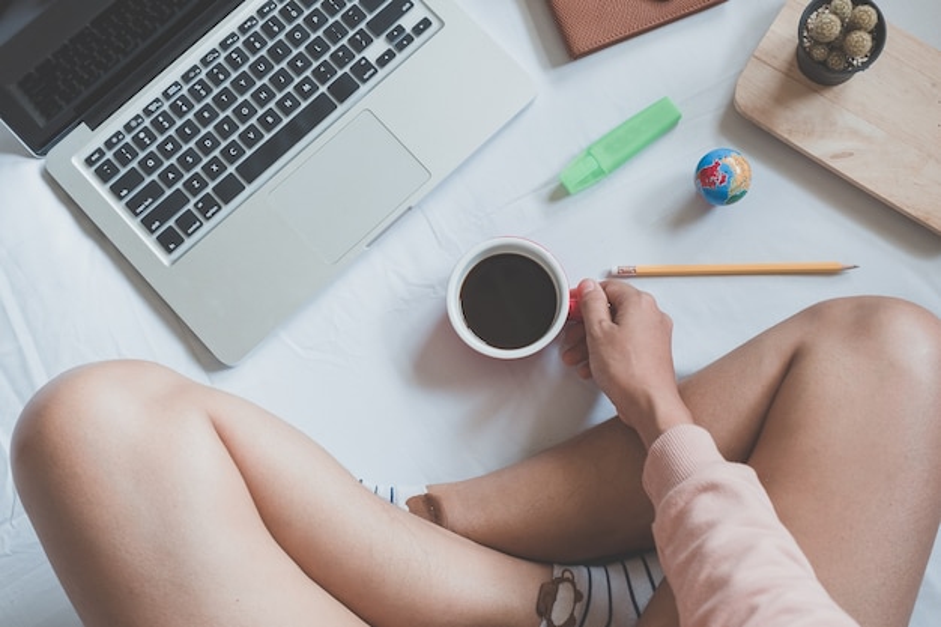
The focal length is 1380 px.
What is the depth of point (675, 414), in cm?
98.3
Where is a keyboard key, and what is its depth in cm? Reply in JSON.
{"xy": [286, 137], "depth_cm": 104.1}
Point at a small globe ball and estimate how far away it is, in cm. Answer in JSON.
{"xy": [723, 176], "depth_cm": 103.2}
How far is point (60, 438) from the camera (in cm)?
90.4
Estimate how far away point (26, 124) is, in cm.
102.2
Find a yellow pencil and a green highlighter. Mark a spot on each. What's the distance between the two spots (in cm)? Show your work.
Yellow pencil: pixel (731, 268), depth ≈ 105.5 cm
Green highlighter: pixel (620, 145), depth ≈ 106.4 cm
Difference in the image plane ≈ 12.7 cm
Depth difference = 106.4 - 105.5 = 0.9 cm
Total distance = √(difference in the image plane² + depth difference²) = √(12.7² + 0.9²) = 12.7 cm
